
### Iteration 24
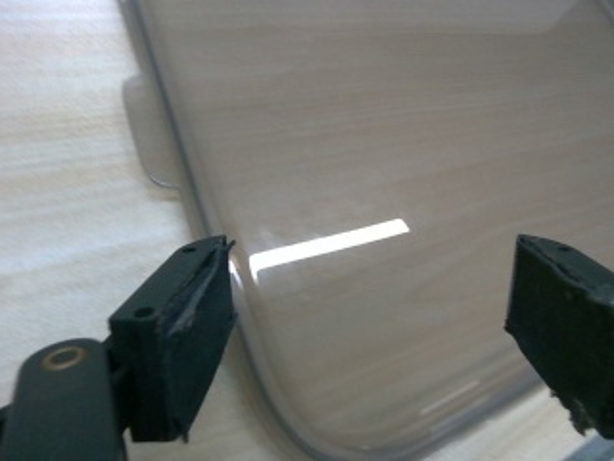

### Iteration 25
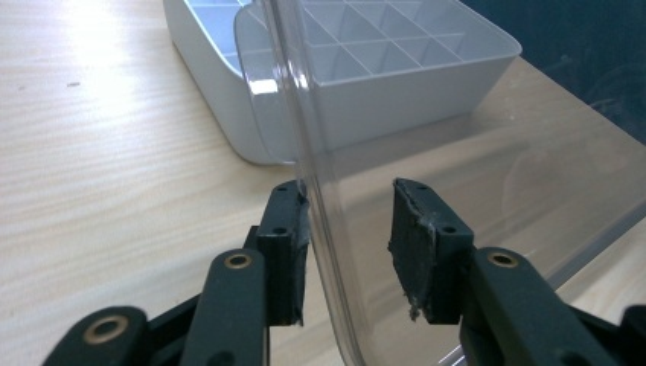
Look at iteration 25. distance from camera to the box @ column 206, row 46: 23.4 centimetres
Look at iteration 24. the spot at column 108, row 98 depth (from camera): 15.2 centimetres
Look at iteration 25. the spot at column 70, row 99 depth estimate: 25.9 centimetres
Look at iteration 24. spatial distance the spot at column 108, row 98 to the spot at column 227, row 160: 4.6 centimetres
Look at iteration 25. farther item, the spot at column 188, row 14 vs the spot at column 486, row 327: the spot at column 188, row 14
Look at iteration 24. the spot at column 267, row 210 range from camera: 15.2 centimetres
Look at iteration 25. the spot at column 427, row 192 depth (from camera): 9.4 centimetres
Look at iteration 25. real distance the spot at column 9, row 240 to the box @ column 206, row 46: 16.6 centimetres
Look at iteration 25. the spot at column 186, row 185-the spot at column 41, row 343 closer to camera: the spot at column 41, row 343
